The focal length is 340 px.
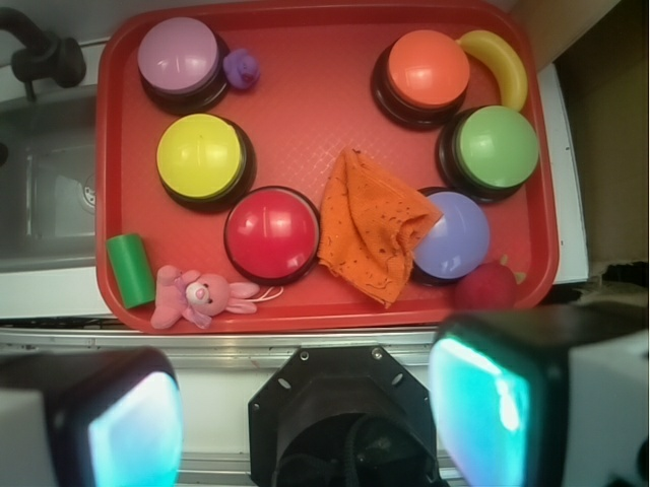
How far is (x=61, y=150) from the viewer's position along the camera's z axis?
1.009 ft

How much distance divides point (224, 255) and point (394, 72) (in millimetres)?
214

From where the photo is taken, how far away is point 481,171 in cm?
27.4

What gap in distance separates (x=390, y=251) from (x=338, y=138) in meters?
0.116

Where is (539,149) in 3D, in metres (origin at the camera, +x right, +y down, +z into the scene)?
(0.211, -0.090, 0.292)

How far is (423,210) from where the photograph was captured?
0.256 metres

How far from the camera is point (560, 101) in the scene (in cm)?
31.6

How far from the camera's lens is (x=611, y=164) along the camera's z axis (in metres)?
0.281

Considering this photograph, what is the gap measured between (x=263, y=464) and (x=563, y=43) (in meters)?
0.434

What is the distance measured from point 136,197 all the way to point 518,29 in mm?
390

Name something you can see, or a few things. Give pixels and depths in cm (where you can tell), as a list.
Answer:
- purple button [180, 57]: 27.5 cm
- orange mesh cloth [371, 224]
- red tray [306, 101]: 30.8 cm
- red button [271, 233]: 26.6 cm
- yellow button [201, 156]: 27.0 cm
- tiny purple duck toy [241, 69]: 28.1 cm

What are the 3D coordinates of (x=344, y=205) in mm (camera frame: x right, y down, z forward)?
(30, -35, 276)

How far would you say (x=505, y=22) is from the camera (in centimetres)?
29.2

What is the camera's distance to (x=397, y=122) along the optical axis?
30.6 cm

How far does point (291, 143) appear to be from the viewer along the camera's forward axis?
30.5 centimetres
